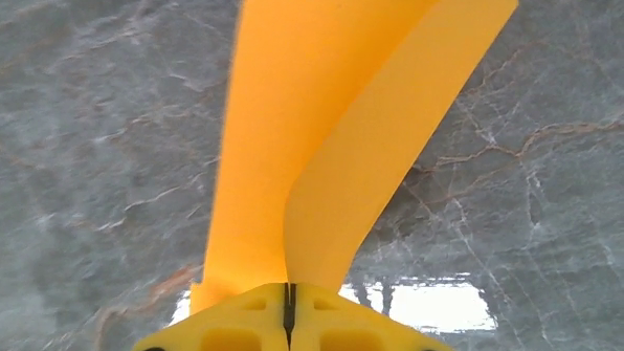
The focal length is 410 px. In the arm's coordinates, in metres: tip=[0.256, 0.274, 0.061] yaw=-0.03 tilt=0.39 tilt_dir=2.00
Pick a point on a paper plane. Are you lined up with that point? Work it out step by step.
Paper plane: at (309, 133)
Spot straight below the gripper: (316, 247)
Error right in the image ≈ -0.003 m
Error up in the image ≈ 0.036 m
Image right, in the arm's axes = (cos(yaw), sin(yaw)) = (cos(-0.03), sin(-0.03)) = (1.000, -0.030)
Image up, in the arm's axes = (-sin(yaw), cos(yaw)) = (0.030, 1.000)
Move = error right × image right + error up × image up = -0.003 × (1.000, -0.030) + 0.036 × (0.030, 1.000) = (-0.002, 0.036) m
Target = tip + move = (0.256, 0.274) + (-0.002, 0.036) = (0.254, 0.310) m
Length of the move = √((-0.002)² + 0.036²) = 0.036 m
Lined up (within 0.02 m)? 0.036 ≥ 0.02, so no
